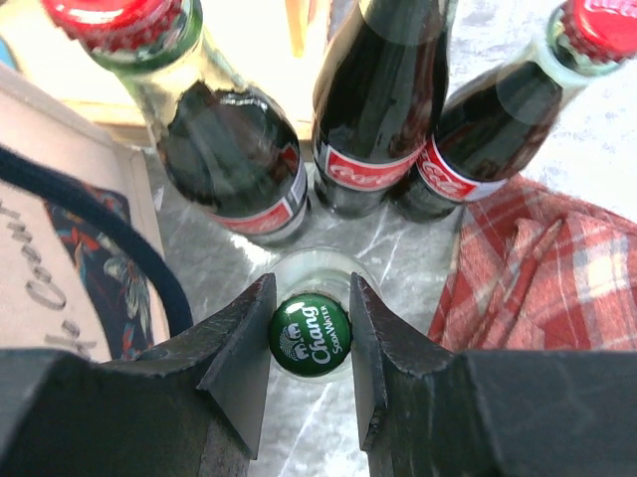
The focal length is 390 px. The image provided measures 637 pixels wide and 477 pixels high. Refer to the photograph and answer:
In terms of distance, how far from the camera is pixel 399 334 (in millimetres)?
89

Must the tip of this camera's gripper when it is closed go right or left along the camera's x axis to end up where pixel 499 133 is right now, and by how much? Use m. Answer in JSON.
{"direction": "right", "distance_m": 0.083}

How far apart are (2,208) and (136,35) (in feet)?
0.436

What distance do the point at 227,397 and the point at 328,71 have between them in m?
0.127

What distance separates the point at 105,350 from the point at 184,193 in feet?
0.284

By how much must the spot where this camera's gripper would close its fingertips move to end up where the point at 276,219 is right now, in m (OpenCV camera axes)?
(-0.021, -0.028, 0.055)

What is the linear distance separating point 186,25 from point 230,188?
0.263ft

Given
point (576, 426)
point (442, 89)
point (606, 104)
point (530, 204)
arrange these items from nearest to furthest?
point (576, 426), point (442, 89), point (530, 204), point (606, 104)

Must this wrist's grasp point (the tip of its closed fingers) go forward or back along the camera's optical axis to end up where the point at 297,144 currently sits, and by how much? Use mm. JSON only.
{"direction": "forward", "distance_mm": 32}

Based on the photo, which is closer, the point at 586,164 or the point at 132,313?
the point at 132,313

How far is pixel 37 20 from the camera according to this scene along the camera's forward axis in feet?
1.201

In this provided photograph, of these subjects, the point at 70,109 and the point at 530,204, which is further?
the point at 530,204

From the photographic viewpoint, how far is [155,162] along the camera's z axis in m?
0.358

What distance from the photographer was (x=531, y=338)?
1.001 ft

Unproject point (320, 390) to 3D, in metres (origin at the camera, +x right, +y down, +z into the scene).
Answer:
(-0.005, 0.133, 0.336)

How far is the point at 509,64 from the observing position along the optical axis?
0.513ft

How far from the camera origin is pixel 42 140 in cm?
22.4

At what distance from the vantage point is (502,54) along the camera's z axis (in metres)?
0.373

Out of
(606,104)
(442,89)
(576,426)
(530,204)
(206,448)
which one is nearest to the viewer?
(576,426)

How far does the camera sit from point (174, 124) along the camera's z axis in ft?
0.400

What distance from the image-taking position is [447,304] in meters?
0.322

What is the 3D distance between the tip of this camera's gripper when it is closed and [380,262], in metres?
0.207

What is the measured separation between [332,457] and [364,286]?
264 millimetres

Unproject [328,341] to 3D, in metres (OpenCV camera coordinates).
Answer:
(0.001, 0.034, 0.125)

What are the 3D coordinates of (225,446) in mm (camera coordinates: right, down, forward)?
(-21, 45, 83)

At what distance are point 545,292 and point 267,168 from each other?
26.2 cm

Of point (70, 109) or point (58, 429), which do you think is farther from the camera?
point (70, 109)
